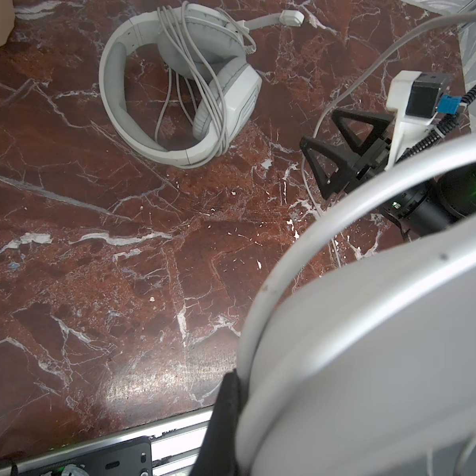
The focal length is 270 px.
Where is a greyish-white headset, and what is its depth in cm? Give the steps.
Location: (197, 35)
Opposite edges: (119, 26), (255, 103)
Span in pixels = √((255 − 119)² + (103 − 26)²) = 156 px
Physical span ≈ 19.0 cm
Distance = focal length × physical span / span in pixels = 270 × 19.0 / 156 = 32.9 cm
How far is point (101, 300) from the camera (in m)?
0.348
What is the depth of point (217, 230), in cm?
41.0
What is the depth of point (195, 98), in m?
0.416
